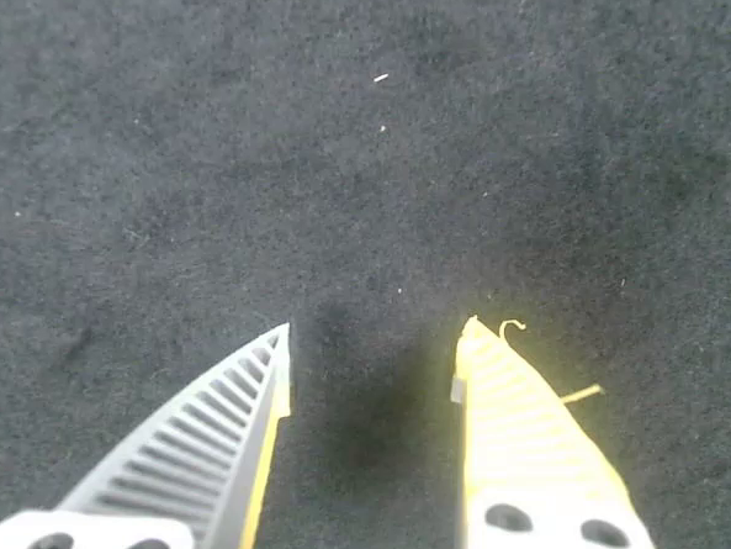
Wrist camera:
Q1. Determine whether the spot at pixel (597, 371) or the spot at pixel (605, 28) is closer to the camera.
A1. Between the spot at pixel (597, 371) and the spot at pixel (605, 28), the one that comes first in depth is the spot at pixel (605, 28).

Q2. Determine whether the spot at pixel (168, 485) or the spot at pixel (397, 295) is closer to the camera.
A2. Between the spot at pixel (168, 485) and the spot at pixel (397, 295), the one that comes first in depth is the spot at pixel (168, 485).

Q3. Determine whether the spot at pixel (522, 438) or the spot at pixel (688, 517) is closer to the camera.
A3. Between the spot at pixel (522, 438) and the spot at pixel (688, 517), the one that comes first in depth is the spot at pixel (522, 438).

Q4. Given 26 centimetres, is the spot at pixel (79, 86) nearer the camera than that? Return a boolean.
A4. true

Q5. What distance separates the spot at pixel (397, 295) from the spot at pixel (522, 438)?
A5. Going straight from the spot at pixel (397, 295) to the spot at pixel (522, 438) covers 5.5 centimetres.

Q6. Can you measure the spot at pixel (605, 28) to the spot at pixel (688, 517)?
A6. In the real scene, the spot at pixel (605, 28) and the spot at pixel (688, 517) are separated by 13.9 centimetres, point to point.

